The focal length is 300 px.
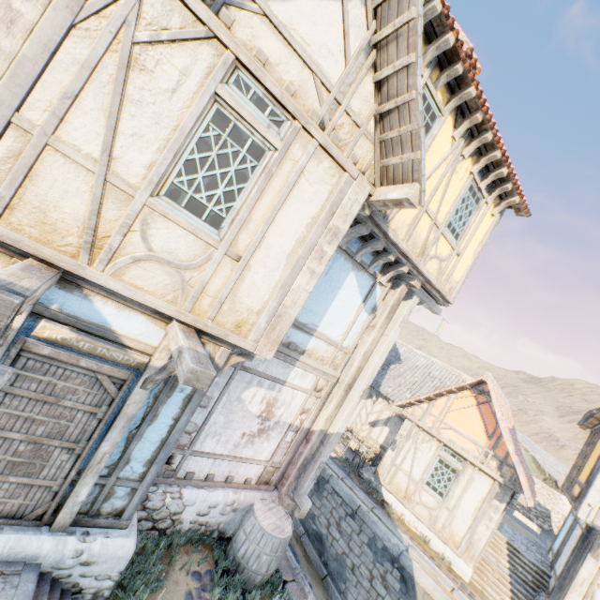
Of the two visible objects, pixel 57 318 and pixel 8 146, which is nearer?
pixel 8 146

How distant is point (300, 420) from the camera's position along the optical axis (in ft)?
22.3

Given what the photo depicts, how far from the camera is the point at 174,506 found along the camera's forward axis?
540cm

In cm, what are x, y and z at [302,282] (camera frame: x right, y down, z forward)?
(3, -25, 438)

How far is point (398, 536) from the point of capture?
9.86 meters

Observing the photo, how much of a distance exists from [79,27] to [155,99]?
74 centimetres

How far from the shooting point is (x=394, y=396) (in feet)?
50.7

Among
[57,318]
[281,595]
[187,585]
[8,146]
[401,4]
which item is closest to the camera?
[8,146]

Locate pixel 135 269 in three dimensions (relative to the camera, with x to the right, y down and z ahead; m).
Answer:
(-1.83, -0.34, 3.34)

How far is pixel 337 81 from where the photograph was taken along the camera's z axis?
161 inches

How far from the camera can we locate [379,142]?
4613mm

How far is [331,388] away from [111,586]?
4.76 m

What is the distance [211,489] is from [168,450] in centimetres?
229

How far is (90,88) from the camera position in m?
2.81

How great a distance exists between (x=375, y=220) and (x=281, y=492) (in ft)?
20.7

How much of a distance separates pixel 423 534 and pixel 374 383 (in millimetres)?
6690

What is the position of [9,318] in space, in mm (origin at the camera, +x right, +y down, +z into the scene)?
(-1891, 119, 1955)

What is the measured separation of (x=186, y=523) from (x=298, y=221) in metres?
5.89

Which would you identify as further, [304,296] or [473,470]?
[473,470]

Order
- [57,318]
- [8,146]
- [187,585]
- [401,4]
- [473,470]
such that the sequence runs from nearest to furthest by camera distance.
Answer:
[8,146] < [57,318] < [401,4] < [187,585] < [473,470]

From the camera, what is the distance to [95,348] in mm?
3434

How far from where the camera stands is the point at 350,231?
19.2ft
